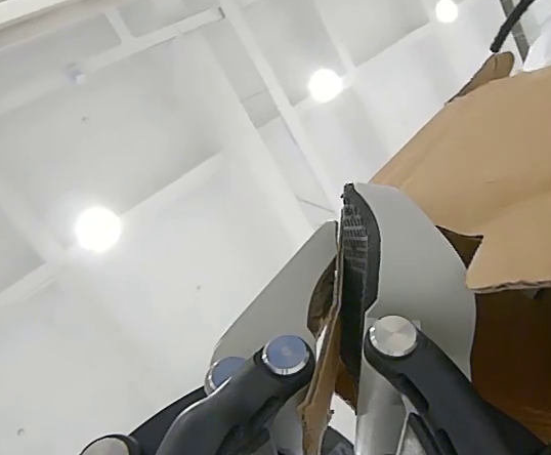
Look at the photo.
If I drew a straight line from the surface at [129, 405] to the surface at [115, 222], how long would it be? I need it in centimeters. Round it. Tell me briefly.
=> Looks like 140 centimeters.
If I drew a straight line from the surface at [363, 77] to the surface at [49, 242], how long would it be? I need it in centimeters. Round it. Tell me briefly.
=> Looks like 277 centimeters.
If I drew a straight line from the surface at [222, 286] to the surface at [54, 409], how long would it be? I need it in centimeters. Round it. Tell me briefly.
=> Looks like 143 centimeters.
